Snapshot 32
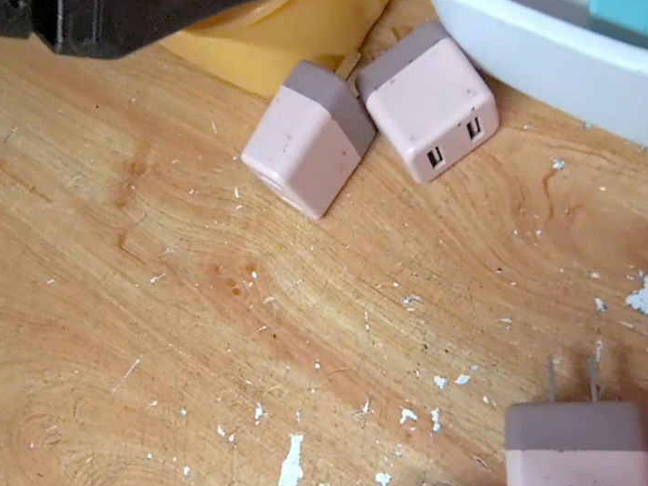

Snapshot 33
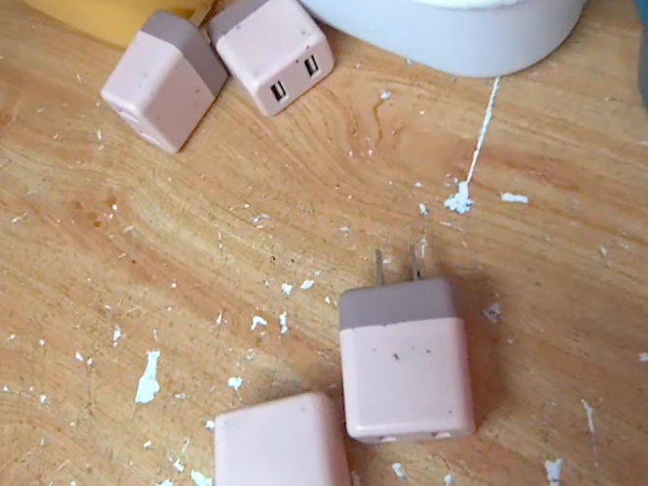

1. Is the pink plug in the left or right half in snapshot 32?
right
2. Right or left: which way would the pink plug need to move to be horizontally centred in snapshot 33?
right
